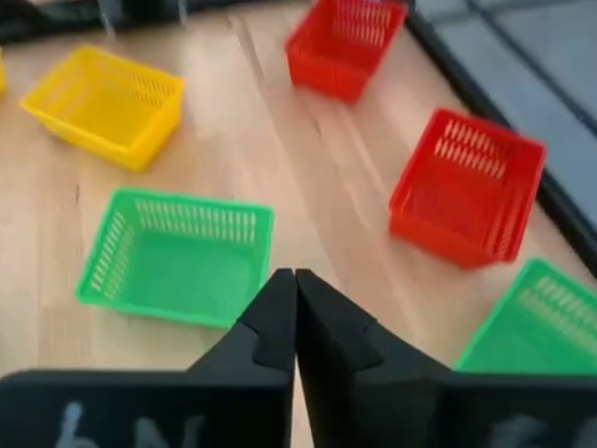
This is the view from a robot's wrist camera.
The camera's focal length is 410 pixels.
Prompt: Which side edge of the frame is the red basket at (465, 192) farthest from: left or right?
1. left
2. right
Response: 1

Prompt: If a crop mistakenly cut the red basket at (465, 192) out of the photo, which half was removed, left or right?
1. left
2. right
Response: 2

